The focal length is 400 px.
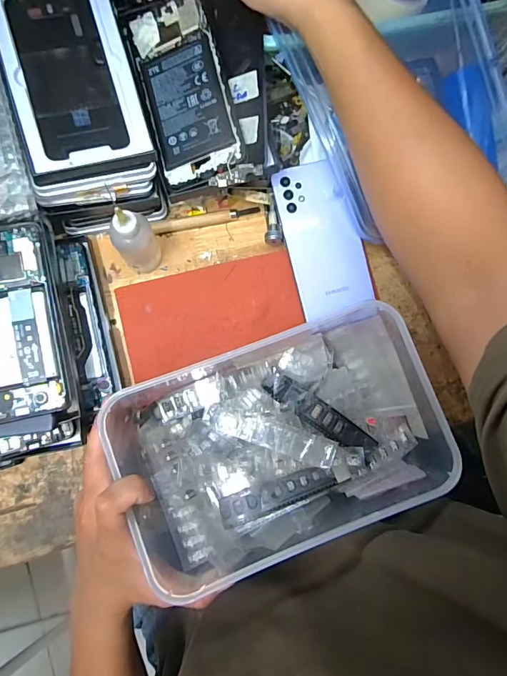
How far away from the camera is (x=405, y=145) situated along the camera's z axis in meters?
0.297

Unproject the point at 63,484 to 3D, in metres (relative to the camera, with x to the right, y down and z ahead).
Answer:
(-0.175, 0.134, 0.372)

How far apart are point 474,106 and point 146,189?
1.025 feet

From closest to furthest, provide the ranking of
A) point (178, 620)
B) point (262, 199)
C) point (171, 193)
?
1. point (171, 193)
2. point (262, 199)
3. point (178, 620)

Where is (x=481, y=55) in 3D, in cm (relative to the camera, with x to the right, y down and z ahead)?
(19.7, -24.4, 34.9)

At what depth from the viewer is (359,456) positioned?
1.116ft

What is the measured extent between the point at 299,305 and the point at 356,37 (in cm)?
21.7

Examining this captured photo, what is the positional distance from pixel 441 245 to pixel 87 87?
0.310 m

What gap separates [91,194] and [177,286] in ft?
0.362

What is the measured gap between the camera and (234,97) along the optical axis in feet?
1.160

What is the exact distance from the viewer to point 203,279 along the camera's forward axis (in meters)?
0.401

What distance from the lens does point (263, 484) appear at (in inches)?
13.28

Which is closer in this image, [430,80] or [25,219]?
[25,219]

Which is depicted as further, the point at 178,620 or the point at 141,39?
the point at 178,620

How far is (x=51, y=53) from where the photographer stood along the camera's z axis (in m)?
0.329

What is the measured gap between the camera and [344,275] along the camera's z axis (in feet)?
1.300

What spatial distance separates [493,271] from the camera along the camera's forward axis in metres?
0.282

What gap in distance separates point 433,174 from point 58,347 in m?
0.319

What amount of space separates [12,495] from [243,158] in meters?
0.363

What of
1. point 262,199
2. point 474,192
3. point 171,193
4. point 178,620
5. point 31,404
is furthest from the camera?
point 178,620

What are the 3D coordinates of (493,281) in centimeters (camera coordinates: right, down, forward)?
(16.8, -4.0, 28.2)

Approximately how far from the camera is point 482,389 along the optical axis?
0.263 metres

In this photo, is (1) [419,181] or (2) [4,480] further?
(2) [4,480]
